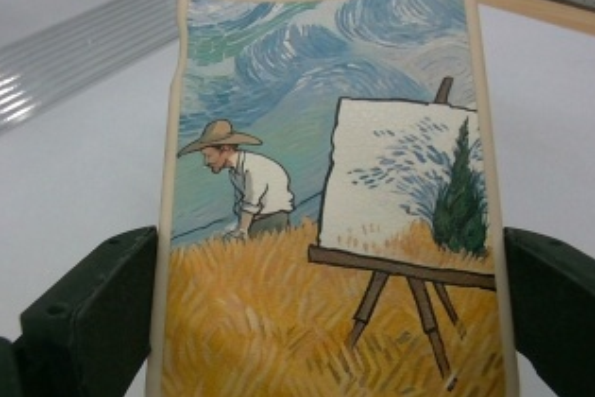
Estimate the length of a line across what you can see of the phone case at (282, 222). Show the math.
Actual size ≈ 7.0 cm
Opposite edges: (161, 222), (499, 222)
Size in the image = 499 − 161 = 338 px
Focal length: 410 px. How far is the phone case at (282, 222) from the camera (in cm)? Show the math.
Distance = focal length × actual size / size in the image = 410 × 7.0 / 338 = 8.5 cm
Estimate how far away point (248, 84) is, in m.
0.091
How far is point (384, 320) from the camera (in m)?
0.079
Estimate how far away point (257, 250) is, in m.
0.082
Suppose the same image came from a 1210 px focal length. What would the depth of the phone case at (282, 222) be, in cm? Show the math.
Distance = focal length × actual size / size in the image = 1210 × 7.0 / 338 = 25.1 cm
